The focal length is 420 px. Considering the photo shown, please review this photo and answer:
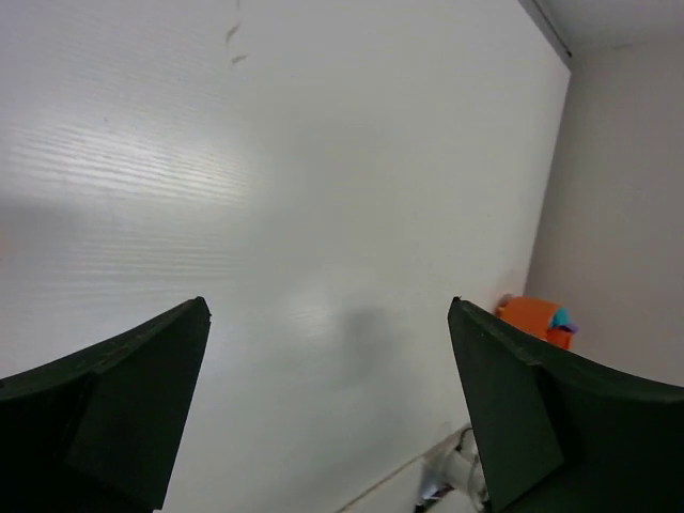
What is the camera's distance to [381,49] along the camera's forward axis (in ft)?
1.31

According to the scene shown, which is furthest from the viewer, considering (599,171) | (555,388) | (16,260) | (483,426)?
(599,171)

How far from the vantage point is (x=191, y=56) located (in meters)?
0.27

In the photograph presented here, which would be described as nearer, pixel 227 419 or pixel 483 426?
pixel 483 426

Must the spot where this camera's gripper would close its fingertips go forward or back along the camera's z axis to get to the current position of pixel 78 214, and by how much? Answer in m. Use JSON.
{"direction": "forward", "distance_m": 0.088}

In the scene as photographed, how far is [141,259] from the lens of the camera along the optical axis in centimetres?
27.0

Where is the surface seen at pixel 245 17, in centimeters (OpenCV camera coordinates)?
(-7.0, -16.6, 28.9)

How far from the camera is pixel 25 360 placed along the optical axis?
23.3 cm

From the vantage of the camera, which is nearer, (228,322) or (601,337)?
(228,322)

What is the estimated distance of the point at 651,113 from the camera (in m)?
0.79

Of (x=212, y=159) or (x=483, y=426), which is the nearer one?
(x=483, y=426)

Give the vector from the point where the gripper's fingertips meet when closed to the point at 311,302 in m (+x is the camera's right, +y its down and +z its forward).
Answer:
(-0.026, 0.025, 0.249)

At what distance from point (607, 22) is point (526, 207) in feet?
1.17

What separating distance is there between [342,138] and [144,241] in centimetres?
19.8

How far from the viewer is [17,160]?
0.696ft

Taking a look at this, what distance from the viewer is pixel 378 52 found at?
397mm

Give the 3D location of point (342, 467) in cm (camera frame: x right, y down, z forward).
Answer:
(-0.4, 25.1, 49.7)

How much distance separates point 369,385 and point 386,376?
35 millimetres

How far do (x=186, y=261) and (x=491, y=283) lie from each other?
0.57 metres

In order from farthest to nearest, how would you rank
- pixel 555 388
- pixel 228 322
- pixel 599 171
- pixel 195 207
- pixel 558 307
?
pixel 599 171
pixel 558 307
pixel 228 322
pixel 195 207
pixel 555 388

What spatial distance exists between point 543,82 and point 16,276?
2.588 ft

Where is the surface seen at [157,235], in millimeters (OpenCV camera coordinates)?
(-124, -14, 275)

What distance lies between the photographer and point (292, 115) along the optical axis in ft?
1.10

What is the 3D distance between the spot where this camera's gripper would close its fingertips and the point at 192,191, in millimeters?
180

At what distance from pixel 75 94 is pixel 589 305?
3.048ft

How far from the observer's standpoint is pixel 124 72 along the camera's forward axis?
0.24 meters

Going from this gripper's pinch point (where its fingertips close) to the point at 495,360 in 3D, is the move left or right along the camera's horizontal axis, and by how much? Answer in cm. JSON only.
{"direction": "right", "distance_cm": 4.4}
